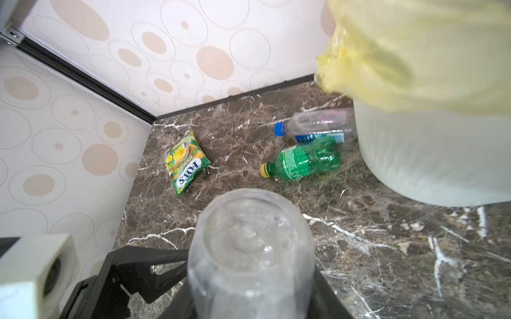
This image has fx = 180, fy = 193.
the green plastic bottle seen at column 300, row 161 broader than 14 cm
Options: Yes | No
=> No
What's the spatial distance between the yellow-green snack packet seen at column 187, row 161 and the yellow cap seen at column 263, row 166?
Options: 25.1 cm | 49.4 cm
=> 25.1 cm
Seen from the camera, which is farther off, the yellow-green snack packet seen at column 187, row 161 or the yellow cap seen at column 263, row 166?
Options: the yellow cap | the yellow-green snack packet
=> the yellow-green snack packet
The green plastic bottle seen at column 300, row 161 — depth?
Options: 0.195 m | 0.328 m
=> 0.328 m
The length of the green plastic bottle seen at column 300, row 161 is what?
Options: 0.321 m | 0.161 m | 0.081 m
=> 0.161 m
